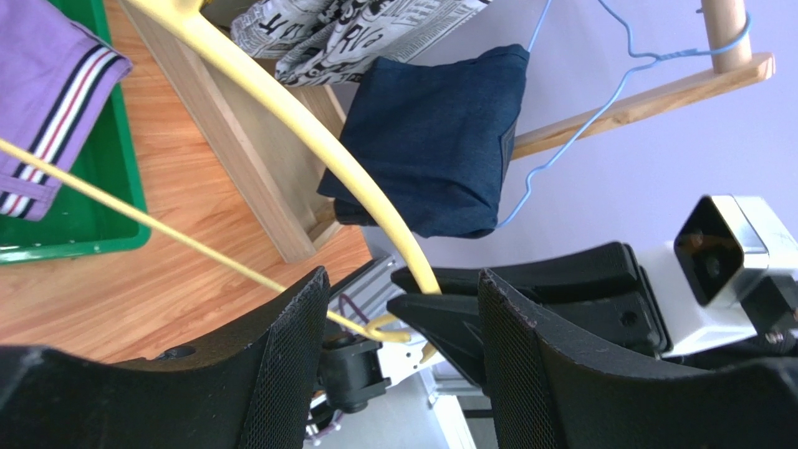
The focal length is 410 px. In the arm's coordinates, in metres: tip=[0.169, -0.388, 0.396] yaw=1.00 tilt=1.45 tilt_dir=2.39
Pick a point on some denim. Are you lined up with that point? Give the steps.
Denim: at (427, 133)
Spot straight below the gripper: (35, 363)
Offset right in the image ≈ 0.198 m
Offset up in the image ≈ 0.260 m
Image right, in the arm's axes = (cos(yaw), sin(yaw)) = (cos(1.00), sin(1.00)) = (0.540, 0.841)
Image up, in the arm's axes = (-sin(yaw), cos(yaw)) = (-0.841, 0.540)
Move = offset right * image right + offset up * image up = 0.198 * (0.540, 0.841) + 0.260 * (-0.841, 0.540) = (-0.112, 0.307) m
Target = tip + move = (0.169, -0.388) + (-0.112, 0.307) = (0.057, -0.081) m
Length of the move = sqrt((-0.112)^2 + 0.307^2) = 0.327 m
Lined up (within 0.02 m)? 0.327 >= 0.02, so no
